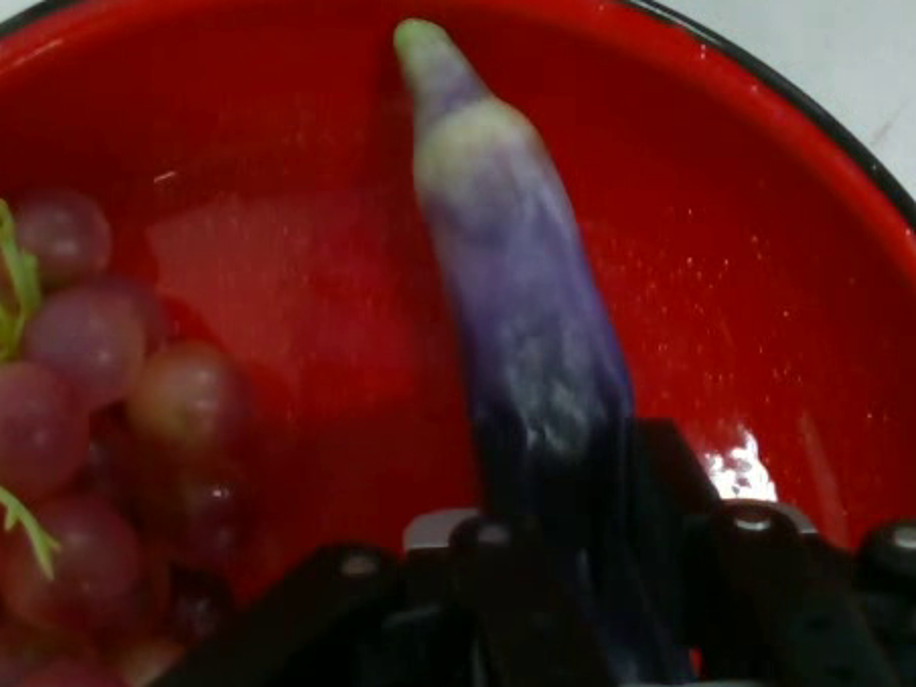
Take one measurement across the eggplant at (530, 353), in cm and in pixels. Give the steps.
Physical size ~ 2.6 cm
Opposite edges: (462, 368), (615, 335)
Apparent size = sqrt((615 - 462)**2 + (368 - 335)**2) = 157 px
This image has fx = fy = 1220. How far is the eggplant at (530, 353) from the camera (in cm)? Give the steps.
Depth = focal length * physical size / apparent size = 1220 * 2.6 / 157 = 20.2 cm
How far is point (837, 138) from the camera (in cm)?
20.1
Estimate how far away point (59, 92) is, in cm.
22.1
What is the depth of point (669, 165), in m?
0.22
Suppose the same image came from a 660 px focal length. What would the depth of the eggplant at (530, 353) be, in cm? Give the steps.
Depth = focal length * physical size / apparent size = 660 * 2.6 / 157 = 10.9 cm
